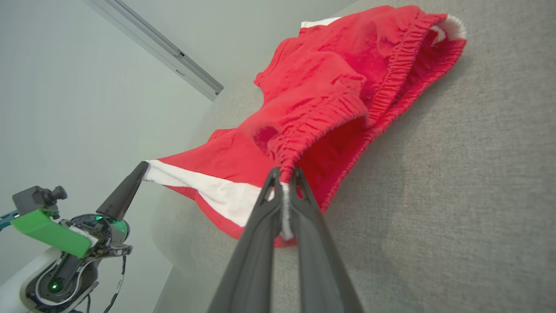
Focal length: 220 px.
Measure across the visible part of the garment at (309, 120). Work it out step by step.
Real size ≈ 25.6 cm
Opposite edges: (205, 214), (428, 14)
Size in pixels = √((428 − 205)² + (214 − 14)²) = 300 px
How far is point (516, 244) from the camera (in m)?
0.097
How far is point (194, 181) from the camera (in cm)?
23.9
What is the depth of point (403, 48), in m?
0.151
